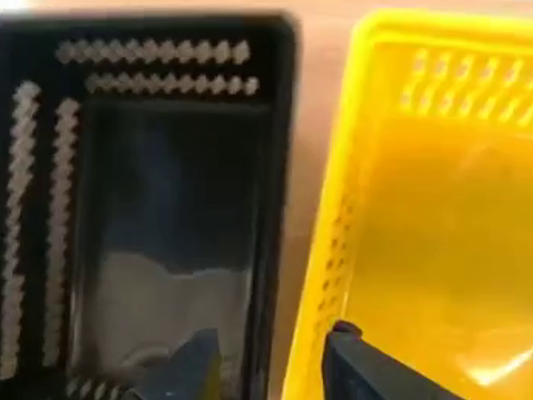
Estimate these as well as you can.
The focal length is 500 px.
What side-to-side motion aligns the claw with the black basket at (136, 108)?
My estimate is 5.2 centimeters left.
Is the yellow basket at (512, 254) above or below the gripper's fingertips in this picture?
In the picture, the yellow basket at (512, 254) is above the gripper's fingertips.
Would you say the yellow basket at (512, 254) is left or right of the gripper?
Easy: right.
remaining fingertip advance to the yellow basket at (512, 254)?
Estimated 8.3 centimeters.
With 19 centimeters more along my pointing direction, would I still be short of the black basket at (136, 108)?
No.
